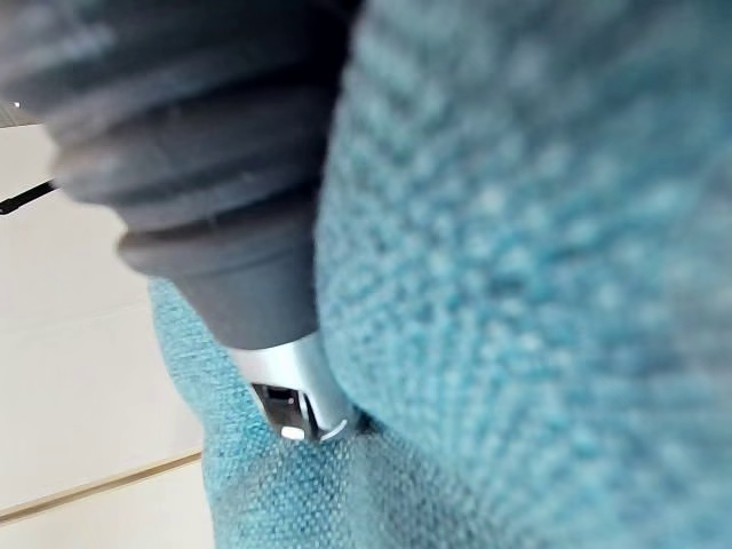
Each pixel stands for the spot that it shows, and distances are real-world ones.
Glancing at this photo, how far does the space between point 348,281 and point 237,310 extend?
28 mm

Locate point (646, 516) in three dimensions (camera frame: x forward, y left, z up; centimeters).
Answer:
(4.4, -3.8, -3.0)

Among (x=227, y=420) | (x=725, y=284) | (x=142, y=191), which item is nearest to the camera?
(x=725, y=284)

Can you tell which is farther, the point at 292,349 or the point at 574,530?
the point at 292,349

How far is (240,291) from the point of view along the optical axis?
7.3 cm

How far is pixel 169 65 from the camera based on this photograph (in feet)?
0.165

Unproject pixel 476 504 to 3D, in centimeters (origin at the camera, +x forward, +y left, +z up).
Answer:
(6.7, -2.3, -4.2)

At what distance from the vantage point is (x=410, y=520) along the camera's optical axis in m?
0.072

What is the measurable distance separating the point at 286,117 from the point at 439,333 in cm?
4.3

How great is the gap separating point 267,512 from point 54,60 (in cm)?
9.2

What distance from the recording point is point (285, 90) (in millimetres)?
56

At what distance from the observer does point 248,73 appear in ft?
0.176

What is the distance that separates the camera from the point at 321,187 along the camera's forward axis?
0.062 m

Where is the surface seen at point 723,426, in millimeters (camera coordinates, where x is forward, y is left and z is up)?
(38, -42, -16)

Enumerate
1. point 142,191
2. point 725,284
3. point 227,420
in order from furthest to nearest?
point 227,420 > point 142,191 > point 725,284

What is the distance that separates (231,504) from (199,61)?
0.094 metres

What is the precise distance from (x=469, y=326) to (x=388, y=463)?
0.042 metres

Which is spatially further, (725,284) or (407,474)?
(407,474)

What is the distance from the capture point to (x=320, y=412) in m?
0.078

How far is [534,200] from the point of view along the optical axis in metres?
0.039

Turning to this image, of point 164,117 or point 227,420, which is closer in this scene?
point 164,117

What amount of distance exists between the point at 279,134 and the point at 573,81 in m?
0.042

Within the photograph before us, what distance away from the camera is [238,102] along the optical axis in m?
0.055
